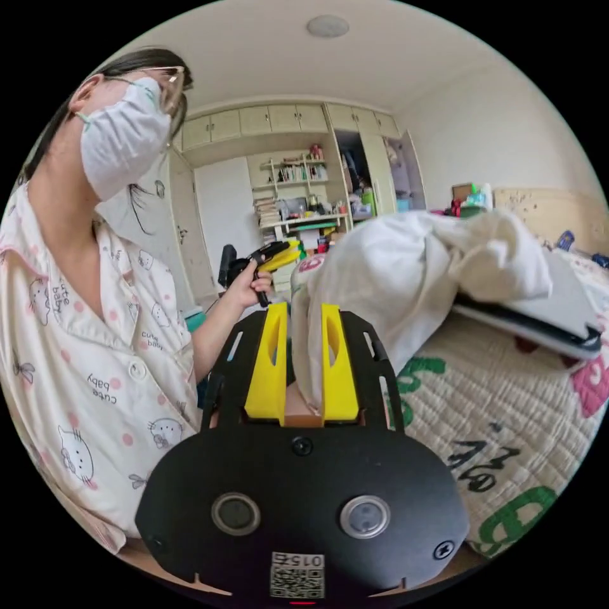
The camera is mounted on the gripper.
Question: what is distance of point (393, 196) to the camera
Report lengths in meters.
Answer: About 2.84 m.

Question: What is the true 3D distance from point (292, 180) to point (335, 182)? Report lengths in meters.
Answer: I get 0.82 m.

Question: Tell me if point (212, 170) is nearer to the camera than 1.7 m.
Answer: Nope

